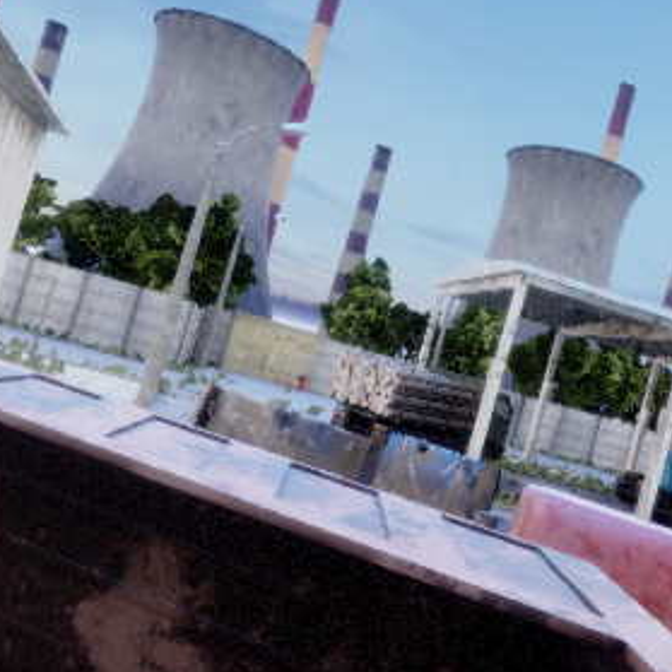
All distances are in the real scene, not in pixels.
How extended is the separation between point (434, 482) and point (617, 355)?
5245 cm

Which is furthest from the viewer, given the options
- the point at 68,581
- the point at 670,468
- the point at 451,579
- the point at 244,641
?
the point at 670,468

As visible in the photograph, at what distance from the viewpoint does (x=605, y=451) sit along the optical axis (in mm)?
54389

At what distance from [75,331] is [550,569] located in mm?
41281

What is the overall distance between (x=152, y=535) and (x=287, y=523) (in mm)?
2247

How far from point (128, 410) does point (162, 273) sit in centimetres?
4094

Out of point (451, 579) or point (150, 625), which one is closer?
point (451, 579)

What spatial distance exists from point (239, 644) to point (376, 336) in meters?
50.9

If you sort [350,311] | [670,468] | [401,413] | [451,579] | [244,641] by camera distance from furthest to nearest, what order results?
[350,311] > [670,468] > [401,413] > [244,641] > [451,579]

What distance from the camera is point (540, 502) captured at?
22.1 ft

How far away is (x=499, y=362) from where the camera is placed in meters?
26.6

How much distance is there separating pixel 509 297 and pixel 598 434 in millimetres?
23809

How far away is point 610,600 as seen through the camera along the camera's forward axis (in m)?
3.79

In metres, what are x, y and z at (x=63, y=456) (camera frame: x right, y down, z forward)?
(-1.99, 0.92, 6.19)

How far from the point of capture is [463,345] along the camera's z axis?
5599cm

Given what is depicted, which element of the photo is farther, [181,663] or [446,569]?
[181,663]

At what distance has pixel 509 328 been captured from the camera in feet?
87.1

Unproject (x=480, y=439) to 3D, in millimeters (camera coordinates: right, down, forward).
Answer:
(5204, 3666, 26555)

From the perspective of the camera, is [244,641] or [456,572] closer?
[456,572]

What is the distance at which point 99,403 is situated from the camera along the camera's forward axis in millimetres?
5779

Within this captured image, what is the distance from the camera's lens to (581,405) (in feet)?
189

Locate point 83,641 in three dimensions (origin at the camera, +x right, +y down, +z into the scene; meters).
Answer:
(-1.78, 2.23, 5.92)

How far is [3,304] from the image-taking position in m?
42.5
